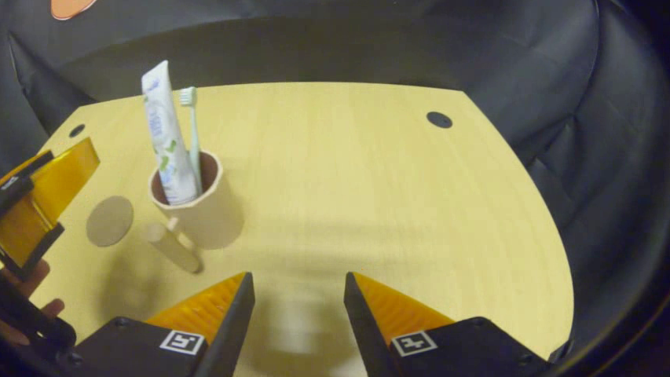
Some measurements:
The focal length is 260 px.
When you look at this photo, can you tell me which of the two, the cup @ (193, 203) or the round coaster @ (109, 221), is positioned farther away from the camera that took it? That would be the round coaster.
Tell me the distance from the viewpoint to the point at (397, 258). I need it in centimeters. Looks like 28.0 cm.
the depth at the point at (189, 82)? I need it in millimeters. Around 484 mm.
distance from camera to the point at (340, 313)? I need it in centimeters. Estimated at 23.3 cm.
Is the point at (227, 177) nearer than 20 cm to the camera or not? Nope.
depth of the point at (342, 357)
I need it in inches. Close to 7.8 in.
